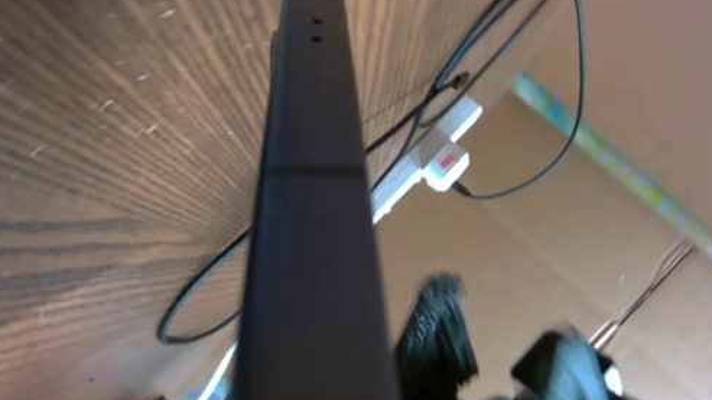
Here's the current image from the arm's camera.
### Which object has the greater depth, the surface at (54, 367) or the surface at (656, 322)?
The surface at (656, 322)

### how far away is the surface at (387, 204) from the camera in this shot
552 mm

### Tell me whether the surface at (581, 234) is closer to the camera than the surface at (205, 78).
No

